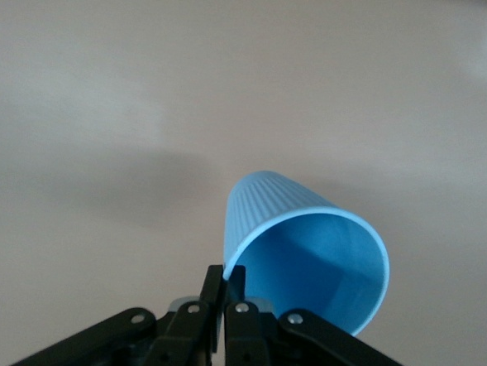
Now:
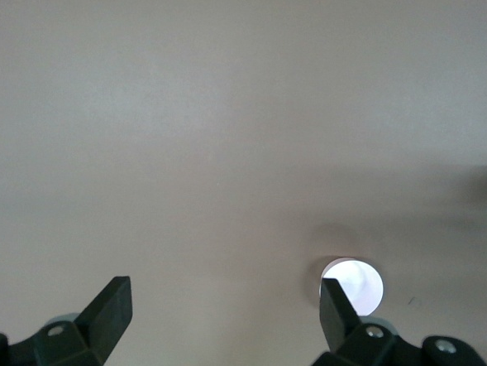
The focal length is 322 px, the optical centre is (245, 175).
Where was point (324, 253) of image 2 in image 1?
out of view
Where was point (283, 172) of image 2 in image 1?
[129, 282]
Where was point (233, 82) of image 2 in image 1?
[62, 127]
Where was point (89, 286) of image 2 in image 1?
out of view
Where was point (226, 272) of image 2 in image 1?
out of view
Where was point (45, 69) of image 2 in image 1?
out of view
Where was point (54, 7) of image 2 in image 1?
out of view
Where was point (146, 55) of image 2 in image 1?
out of view
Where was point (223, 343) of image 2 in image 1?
out of view
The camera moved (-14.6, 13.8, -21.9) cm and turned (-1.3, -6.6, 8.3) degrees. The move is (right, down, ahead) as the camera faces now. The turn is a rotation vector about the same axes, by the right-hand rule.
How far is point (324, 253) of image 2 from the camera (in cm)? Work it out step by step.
In image 1: out of view, so can't triangulate
Estimated depth ~ 62.9 cm
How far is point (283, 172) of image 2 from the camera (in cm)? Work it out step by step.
In image 1: (129, 282)
Lens distortion: small
With the camera's turn undone = (129, 282) rotated by (1.3, 6.6, -8.3) degrees = (185, 283)
Shift in y = 283 - 172 = 111 px
Pixels from centre = 283 - 175 = 108 px
Depth = (focal length * move down - pixels from centre * move ahead) / shift = (322 * 13.8 - 108 * (-21.9)) / 111 = (4443.6 - (-2365.2)) / 111 = 6808.8 / 111 = 61.3 cm
